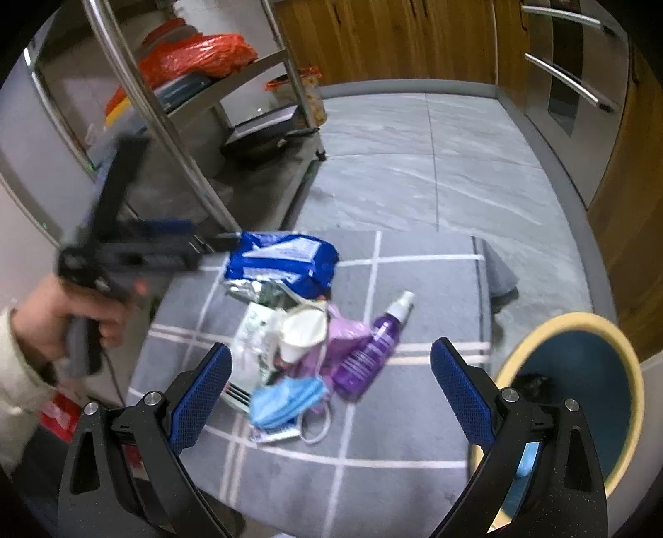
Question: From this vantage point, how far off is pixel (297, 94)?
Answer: Maybe 68.5 centimeters.

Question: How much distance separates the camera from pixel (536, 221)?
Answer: Looks like 54.3 centimeters.

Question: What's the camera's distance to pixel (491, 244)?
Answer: Maybe 54.9 centimeters.

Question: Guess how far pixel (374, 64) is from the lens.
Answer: The depth is 106.4 centimeters.

